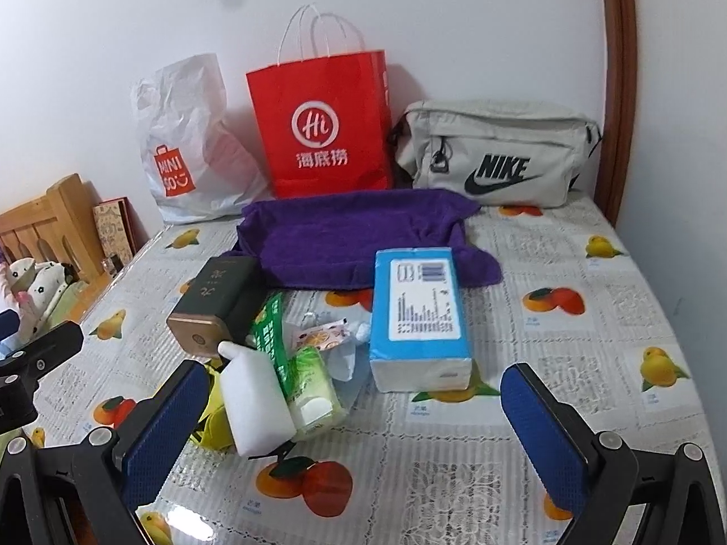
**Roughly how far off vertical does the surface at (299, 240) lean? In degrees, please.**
about 89 deg

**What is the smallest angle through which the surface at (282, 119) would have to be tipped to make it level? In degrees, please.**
about 89 deg

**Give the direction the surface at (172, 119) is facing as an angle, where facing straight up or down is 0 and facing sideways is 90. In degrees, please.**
about 79 deg

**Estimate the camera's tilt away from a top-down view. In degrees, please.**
about 52 deg

